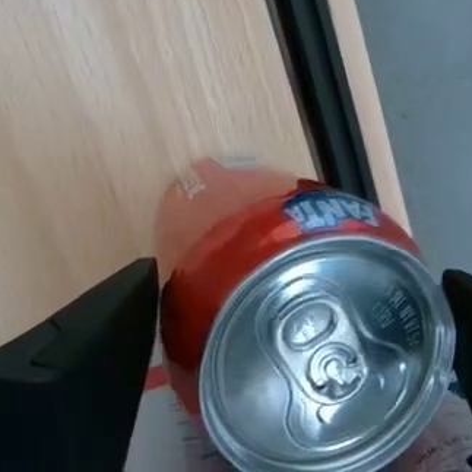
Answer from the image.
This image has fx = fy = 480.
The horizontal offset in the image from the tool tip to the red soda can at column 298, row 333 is 0.1 in left.
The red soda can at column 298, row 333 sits 3.7 in from the camera.
